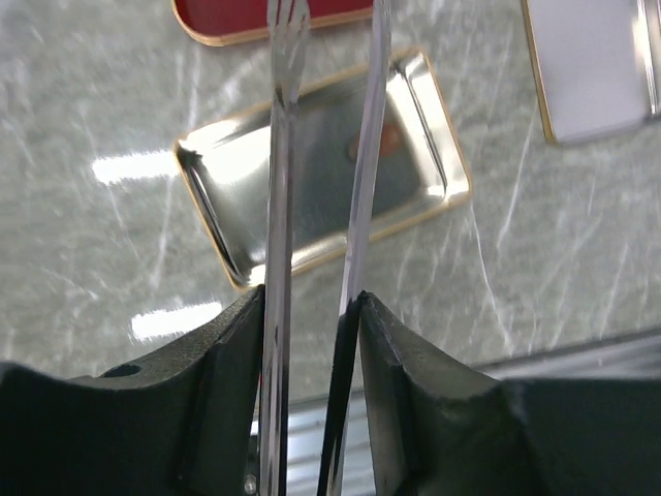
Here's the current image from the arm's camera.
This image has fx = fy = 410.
Q1. fingers to the red tray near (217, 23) how far
Roughly is fine.
A1. Measured from the fingertips, the red tray is 26 cm away.

